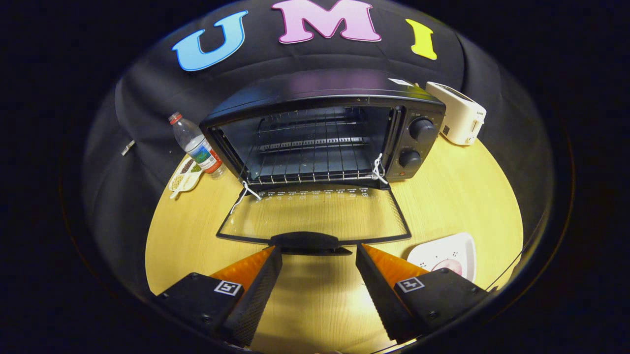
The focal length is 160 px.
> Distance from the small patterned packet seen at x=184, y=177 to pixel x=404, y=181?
566 millimeters
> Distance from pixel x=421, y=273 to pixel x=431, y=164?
310 millimeters
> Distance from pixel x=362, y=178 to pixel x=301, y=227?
133 millimeters
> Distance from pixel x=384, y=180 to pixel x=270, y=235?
212 millimeters
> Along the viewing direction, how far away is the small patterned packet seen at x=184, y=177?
335 millimeters
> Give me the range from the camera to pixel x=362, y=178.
247 millimeters
